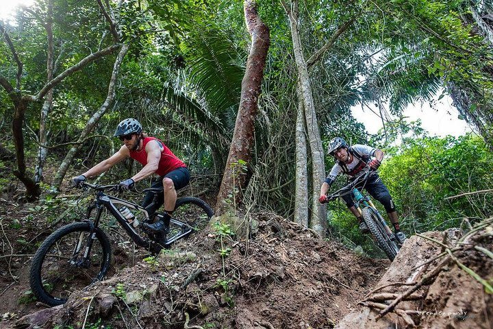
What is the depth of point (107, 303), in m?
2.529
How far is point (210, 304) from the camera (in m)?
2.587
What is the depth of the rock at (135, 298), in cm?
260.0
